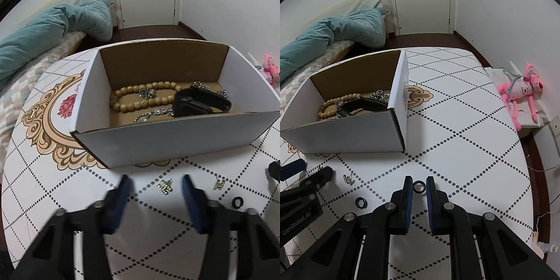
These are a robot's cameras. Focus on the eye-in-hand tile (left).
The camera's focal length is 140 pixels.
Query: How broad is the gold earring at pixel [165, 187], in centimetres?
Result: 1.5 cm.
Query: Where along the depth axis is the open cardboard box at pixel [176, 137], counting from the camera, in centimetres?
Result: 9.4 cm.
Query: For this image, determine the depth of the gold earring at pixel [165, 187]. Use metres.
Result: 0.125 m.
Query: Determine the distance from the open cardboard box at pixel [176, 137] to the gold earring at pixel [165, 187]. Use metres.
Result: 0.055 m.
